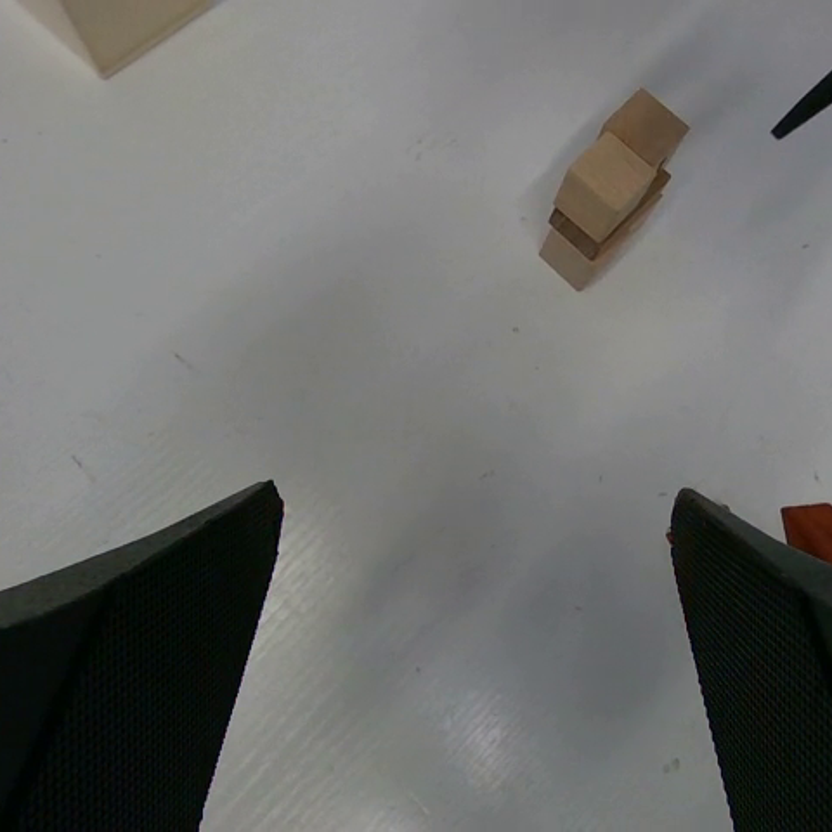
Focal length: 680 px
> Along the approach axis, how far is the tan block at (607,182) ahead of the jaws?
18.7cm
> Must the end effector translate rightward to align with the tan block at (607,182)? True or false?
true
